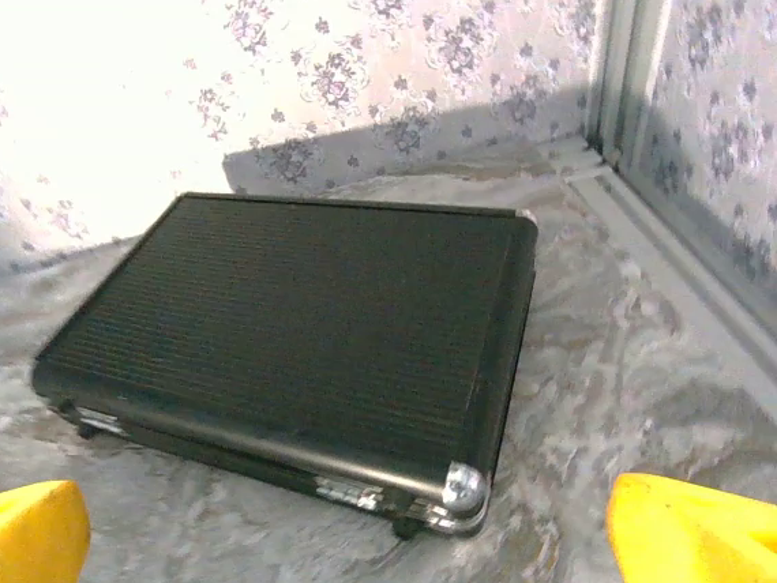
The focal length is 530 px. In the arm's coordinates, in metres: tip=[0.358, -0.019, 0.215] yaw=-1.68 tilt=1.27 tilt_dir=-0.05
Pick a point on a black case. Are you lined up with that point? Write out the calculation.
Black case: pixel (300, 337)
Where the gripper would land if it went straight down: below the image
Gap right in the image ≈ -0.053 m
Gap up in the image ≈ 0.171 m
Image right, in the arm's axes = (cos(yaw), sin(yaw)) = (cos(-1.68), sin(-1.68)) = (-0.109, -0.994)
Image up, in the arm's axes = (-sin(yaw), cos(yaw)) = (0.994, -0.109)
Move = gap right × image right + gap up × image up = -0.053 × (-0.109, -0.994) + 0.171 × (0.994, -0.109) = (0.176, 0.034) m
Target = tip + move = (0.358, -0.019) + (0.176, 0.034) = (0.534, 0.015) m
Length of the move = √(0.176² + 0.034²) = 0.179 m
Lined up (within 0.02 m)? 0.179 ≥ 0.02, so no
